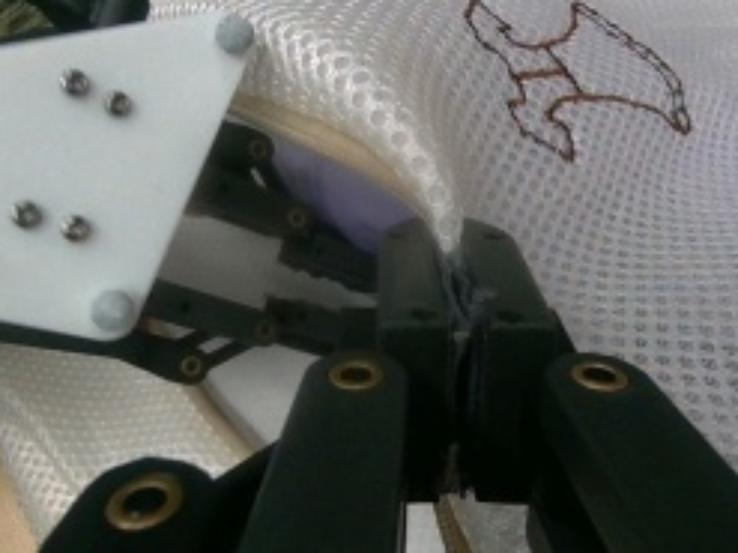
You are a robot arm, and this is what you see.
**need distance pixel x=395, y=402 to pixel x=369, y=384
Report lengths in cm. Tell me briefly.**
They're about 0.4 cm apart.

**Which of these is closer to the viewer: pixel x=369, y=384 or pixel x=19, y=279? Tell me briefly.**
Going with pixel x=369, y=384.

**From this vantage point, how far off is pixel x=363, y=422? Report lengths in cm. Tell me briefly.**
Its depth is about 6.6 cm.

**From where this photo was taken, how far away is pixel x=652, y=440? Report lengths in cm. Tell me briefly.**
Approximately 6.2 cm.

**From the viewpoint of this shot, is pixel x=410, y=363 under 5 cm away?**
no

**How much distance separates the camera from pixel x=16, y=159? Report lengths in cm. Tell me briefly.**
Somewhere near 9.8 cm.

**Please give distance of pixel x=19, y=279 from pixel x=16, y=159. Report lengths in cm. Tell me briefly.**
roughly 1.8 cm

**I want to know how far pixel x=395, y=402 is from the camera. Report lengths in cm. Tell me briefly.**
About 6.9 cm from the camera.

